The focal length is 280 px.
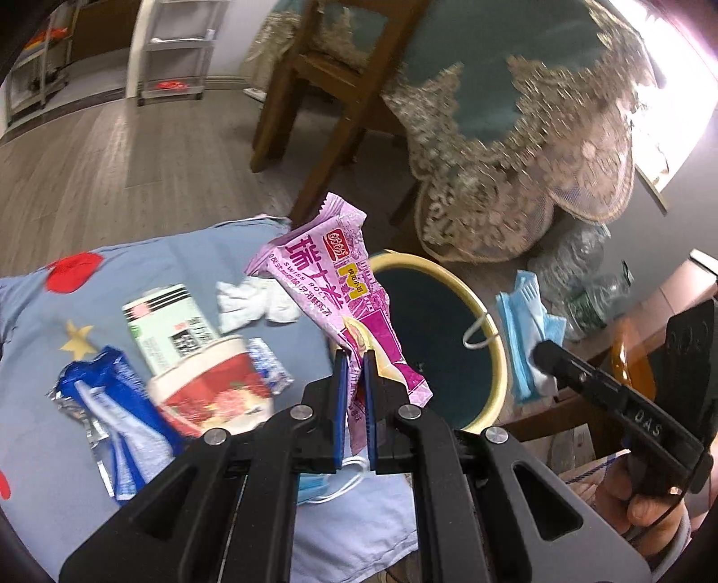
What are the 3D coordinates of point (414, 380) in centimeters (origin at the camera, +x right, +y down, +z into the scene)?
(2.9, 4.3, 13.0)

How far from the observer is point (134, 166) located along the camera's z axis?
0.582 m

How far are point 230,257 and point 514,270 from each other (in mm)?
1213

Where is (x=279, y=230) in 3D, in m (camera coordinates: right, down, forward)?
(-0.110, -0.091, 0.381)

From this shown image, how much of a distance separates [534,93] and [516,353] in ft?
0.950

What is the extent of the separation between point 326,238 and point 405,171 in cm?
123.0

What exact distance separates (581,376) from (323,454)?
0.155 metres

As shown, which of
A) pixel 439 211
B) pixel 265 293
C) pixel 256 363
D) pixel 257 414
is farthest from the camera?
pixel 439 211

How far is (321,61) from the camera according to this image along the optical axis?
46.0 centimetres

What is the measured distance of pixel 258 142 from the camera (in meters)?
0.796

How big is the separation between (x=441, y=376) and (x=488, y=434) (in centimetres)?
41.6

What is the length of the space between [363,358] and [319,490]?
136mm

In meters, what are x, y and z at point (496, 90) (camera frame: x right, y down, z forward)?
(0.174, -0.251, 0.238)

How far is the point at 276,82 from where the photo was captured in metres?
0.611

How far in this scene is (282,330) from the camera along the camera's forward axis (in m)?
0.276

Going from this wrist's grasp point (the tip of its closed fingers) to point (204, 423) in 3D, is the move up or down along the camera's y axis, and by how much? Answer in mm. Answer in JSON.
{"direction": "down", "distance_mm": 57}

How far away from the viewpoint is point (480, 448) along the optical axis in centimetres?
6.2

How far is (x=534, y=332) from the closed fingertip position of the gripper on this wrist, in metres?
0.119

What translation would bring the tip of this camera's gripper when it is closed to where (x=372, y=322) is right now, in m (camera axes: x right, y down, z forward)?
(0.008, -0.021, 0.003)

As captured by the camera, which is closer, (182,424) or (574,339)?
(182,424)

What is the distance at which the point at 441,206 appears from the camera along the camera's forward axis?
0.357 meters

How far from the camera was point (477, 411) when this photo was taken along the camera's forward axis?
31.6 cm

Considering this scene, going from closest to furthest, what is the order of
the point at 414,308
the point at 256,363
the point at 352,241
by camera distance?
the point at 352,241 → the point at 256,363 → the point at 414,308

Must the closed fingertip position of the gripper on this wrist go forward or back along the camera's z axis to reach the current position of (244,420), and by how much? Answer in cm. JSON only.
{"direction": "forward", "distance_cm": 4.6}

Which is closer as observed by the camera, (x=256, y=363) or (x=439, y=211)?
(x=256, y=363)

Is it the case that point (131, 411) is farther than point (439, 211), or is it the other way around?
point (439, 211)

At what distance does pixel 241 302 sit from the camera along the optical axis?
261mm
